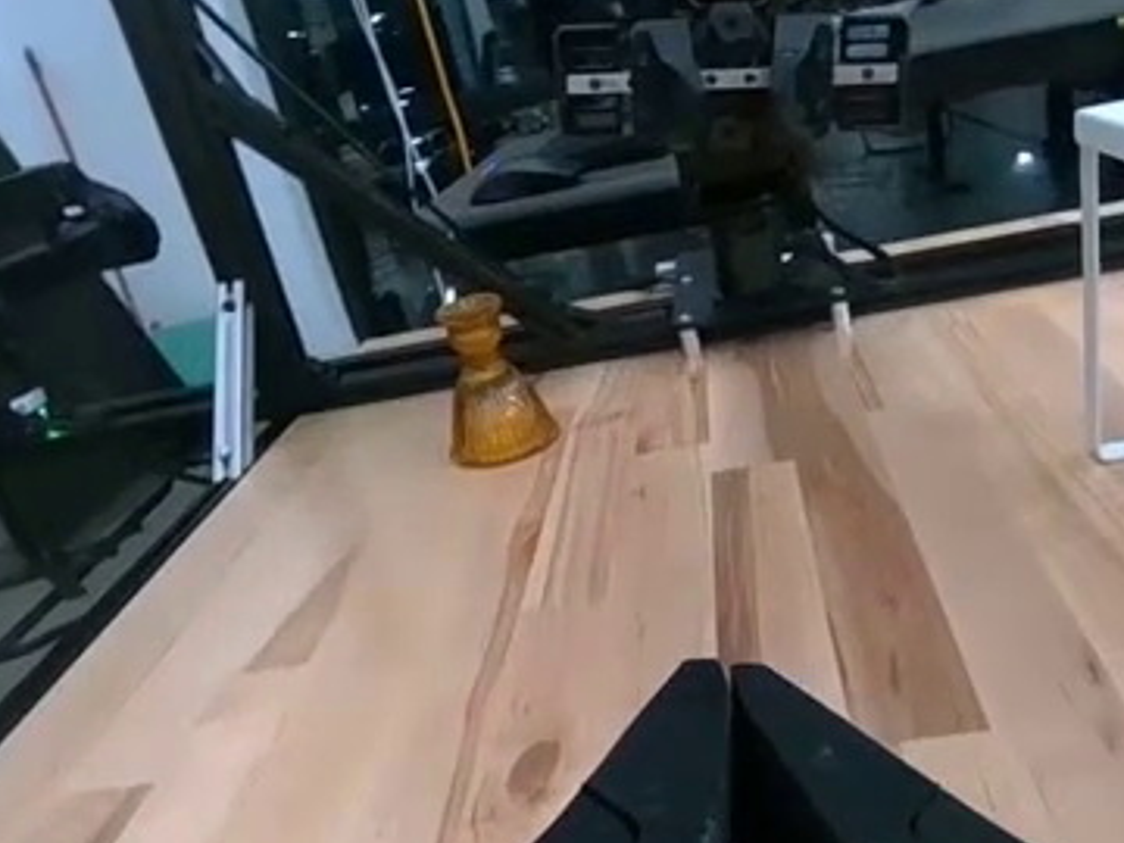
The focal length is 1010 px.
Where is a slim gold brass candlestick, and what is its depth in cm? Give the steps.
Pixel: (504, 426)
Endpoints: (491, 296), (505, 461)
Size in the image = sqrt((505 - 491)**2 + (461 - 296)**2) = 166 px
Physical size ~ 9.9 cm
Depth = focal length * physical size / size in the image = 1010 * 9.9 / 166 = 60.2 cm
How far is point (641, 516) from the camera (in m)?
0.517
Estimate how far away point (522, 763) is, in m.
0.365
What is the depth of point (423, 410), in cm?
73.8
